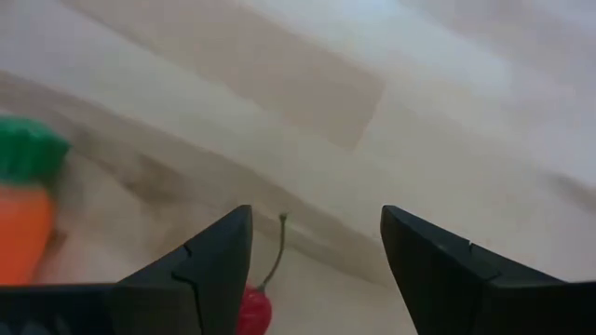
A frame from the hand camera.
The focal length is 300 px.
The TCP must translate sideways to align with the carrot at (27, 219), by 0.109 m left.
The left-right offset of the small red cherry at (252, 307) with respect to the end effector is 0.029 m left.
Along the camera's viewing axis, the carrot at (27, 219) is 0.110 m out.
